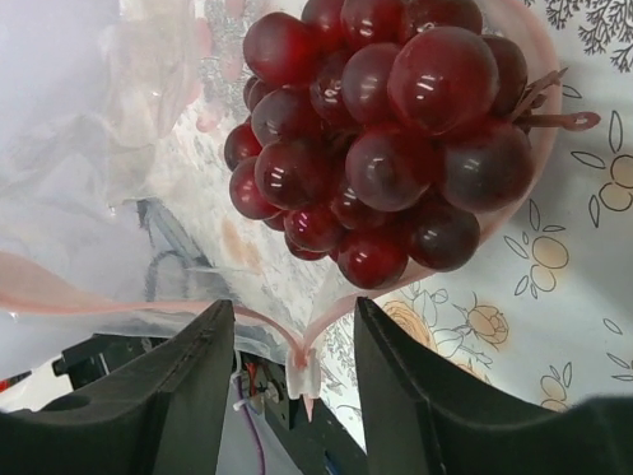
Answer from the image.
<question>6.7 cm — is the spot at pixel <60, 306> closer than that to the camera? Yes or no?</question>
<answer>no</answer>
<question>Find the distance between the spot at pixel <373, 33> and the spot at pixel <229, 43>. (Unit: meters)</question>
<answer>0.218 m</answer>
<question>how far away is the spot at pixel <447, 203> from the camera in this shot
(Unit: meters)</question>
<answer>0.127 m</answer>
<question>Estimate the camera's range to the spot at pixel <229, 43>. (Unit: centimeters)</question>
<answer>32.2 cm</answer>
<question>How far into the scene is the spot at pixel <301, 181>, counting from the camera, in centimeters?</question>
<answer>13.3 cm</answer>
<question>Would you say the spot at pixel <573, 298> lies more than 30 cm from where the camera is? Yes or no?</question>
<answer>no</answer>
